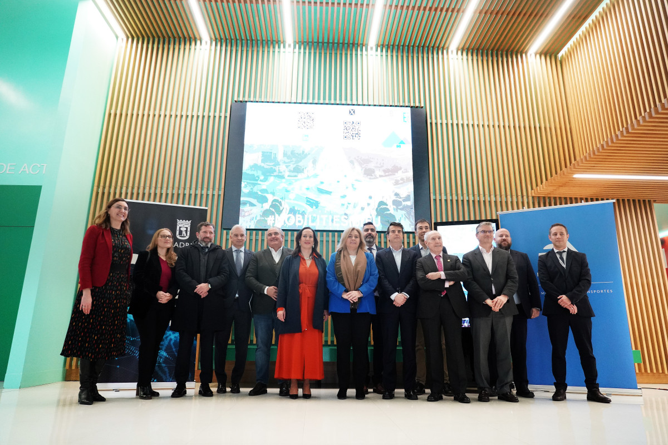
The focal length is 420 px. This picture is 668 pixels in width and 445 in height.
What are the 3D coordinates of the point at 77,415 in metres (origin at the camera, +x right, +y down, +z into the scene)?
(-1.61, 1.21, 2.62)

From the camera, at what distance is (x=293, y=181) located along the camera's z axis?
5559mm

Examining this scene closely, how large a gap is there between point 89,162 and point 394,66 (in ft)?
14.6

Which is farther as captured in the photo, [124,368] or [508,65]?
[508,65]

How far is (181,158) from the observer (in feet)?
19.0

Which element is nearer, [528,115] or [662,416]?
[662,416]

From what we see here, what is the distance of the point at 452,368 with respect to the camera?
341cm

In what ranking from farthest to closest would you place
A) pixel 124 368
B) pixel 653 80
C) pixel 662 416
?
1. pixel 653 80
2. pixel 124 368
3. pixel 662 416

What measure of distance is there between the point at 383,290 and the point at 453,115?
3529mm

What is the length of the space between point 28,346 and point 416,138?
5131 millimetres

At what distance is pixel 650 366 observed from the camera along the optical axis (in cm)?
538

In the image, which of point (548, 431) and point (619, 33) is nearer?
point (548, 431)

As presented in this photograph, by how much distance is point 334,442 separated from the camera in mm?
2008

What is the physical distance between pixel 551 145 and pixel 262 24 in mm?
4535

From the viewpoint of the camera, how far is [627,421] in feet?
8.58

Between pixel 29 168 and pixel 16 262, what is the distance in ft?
4.11

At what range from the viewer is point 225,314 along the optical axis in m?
3.74

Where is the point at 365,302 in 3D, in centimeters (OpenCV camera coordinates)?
(26, 67, 350)

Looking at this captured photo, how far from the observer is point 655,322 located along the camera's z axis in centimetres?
549

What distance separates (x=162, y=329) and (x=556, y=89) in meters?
6.28

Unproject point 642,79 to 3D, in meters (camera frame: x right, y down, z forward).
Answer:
(3.76, -1.74, 5.09)

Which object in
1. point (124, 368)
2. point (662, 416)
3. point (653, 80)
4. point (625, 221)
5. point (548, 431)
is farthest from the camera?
point (625, 221)

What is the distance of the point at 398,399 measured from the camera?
349 centimetres
